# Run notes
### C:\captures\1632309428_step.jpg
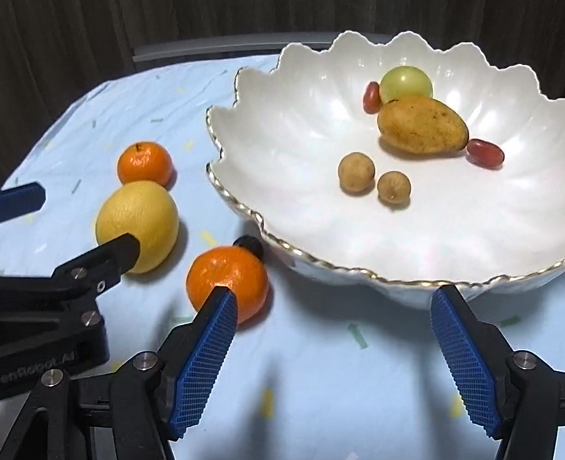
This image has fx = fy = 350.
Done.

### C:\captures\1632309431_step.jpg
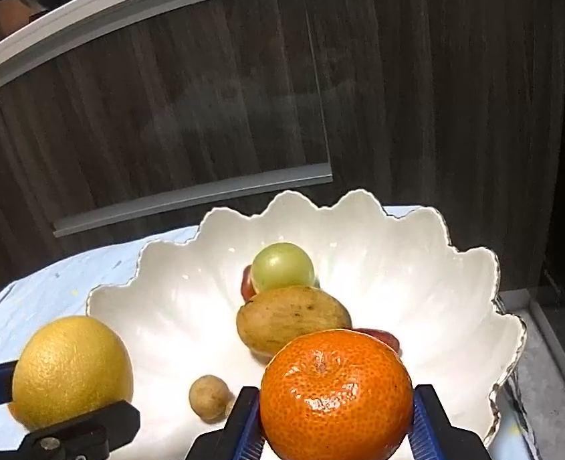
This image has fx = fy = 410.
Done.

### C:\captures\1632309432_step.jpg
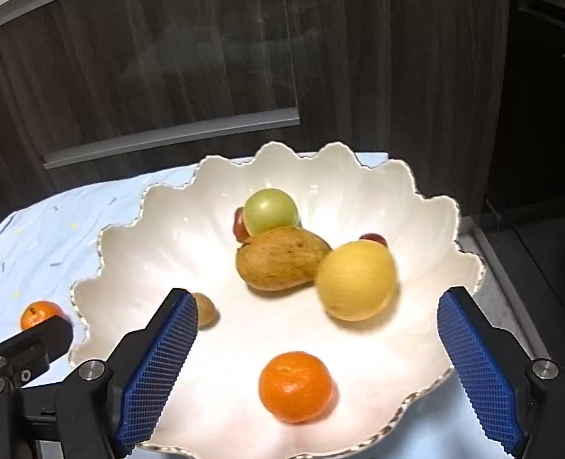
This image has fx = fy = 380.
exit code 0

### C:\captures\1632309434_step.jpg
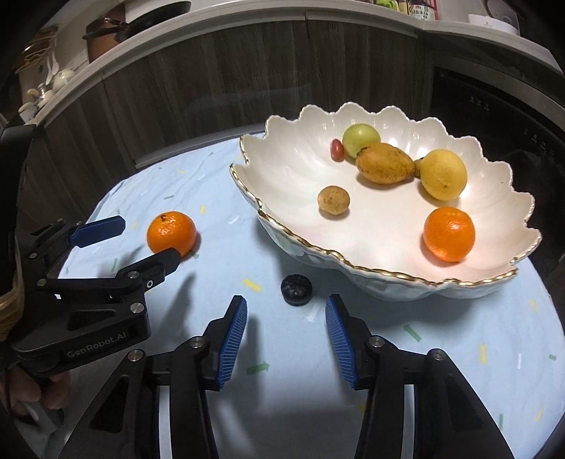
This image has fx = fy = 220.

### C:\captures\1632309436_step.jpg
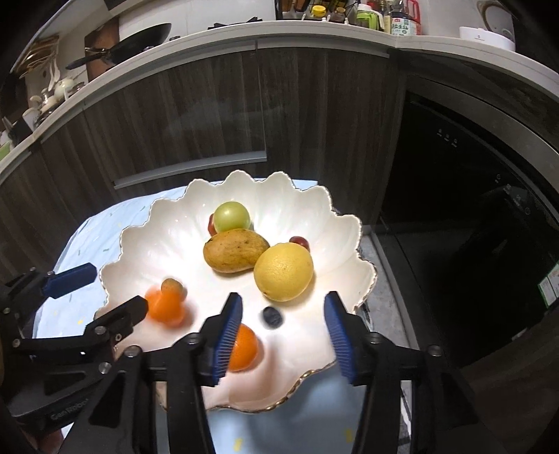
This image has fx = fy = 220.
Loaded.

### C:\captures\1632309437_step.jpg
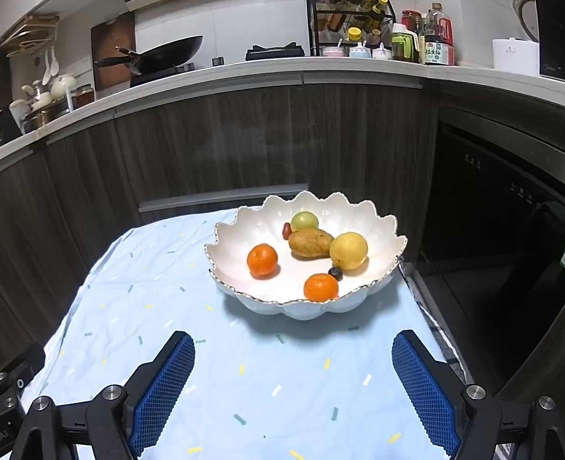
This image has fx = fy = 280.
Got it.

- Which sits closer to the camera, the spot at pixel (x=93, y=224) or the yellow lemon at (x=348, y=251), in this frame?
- The yellow lemon at (x=348, y=251)
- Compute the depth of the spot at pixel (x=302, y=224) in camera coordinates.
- 47.7 cm
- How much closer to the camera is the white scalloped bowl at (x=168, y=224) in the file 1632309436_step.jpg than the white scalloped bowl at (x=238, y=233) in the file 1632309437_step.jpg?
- 20.4 cm
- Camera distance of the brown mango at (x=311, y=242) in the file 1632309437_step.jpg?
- 43.7 cm
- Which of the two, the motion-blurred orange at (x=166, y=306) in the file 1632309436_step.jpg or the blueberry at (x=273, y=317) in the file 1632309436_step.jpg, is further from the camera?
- The blueberry
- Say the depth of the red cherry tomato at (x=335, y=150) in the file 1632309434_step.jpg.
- 25.1 cm
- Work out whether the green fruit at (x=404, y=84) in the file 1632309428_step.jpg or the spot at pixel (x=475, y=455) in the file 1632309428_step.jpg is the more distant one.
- The green fruit at (x=404, y=84) in the file 1632309428_step.jpg
